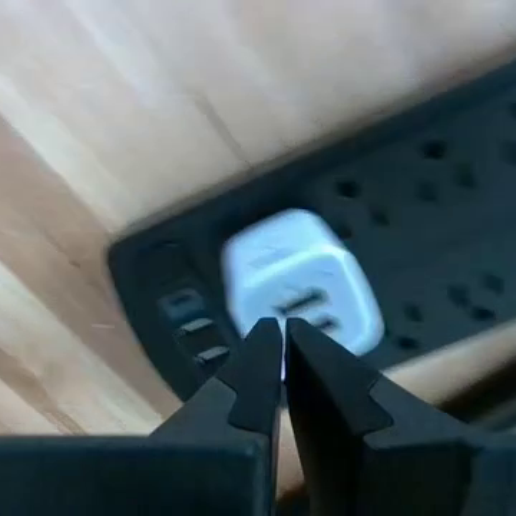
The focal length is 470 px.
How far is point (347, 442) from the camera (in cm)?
6.4
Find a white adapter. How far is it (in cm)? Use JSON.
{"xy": [290, 265], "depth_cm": 14.2}
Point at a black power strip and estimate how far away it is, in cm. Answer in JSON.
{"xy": [503, 201], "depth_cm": 15.9}
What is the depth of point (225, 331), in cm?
18.2
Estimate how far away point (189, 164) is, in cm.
18.5
